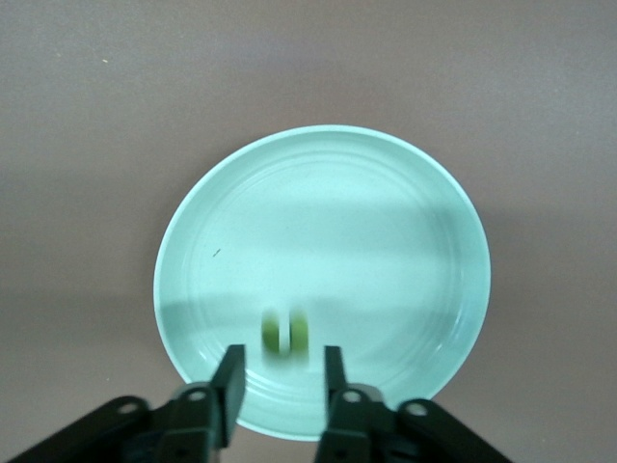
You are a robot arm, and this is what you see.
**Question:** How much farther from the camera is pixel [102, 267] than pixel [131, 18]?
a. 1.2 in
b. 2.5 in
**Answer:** a

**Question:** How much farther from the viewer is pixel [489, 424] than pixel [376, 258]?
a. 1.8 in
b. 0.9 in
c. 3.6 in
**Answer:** a

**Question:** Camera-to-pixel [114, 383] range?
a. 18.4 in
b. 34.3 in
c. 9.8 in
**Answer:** c

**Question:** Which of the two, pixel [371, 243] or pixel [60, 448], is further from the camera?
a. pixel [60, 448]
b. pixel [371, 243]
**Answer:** b

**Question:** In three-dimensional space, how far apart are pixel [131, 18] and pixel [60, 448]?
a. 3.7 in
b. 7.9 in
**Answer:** b

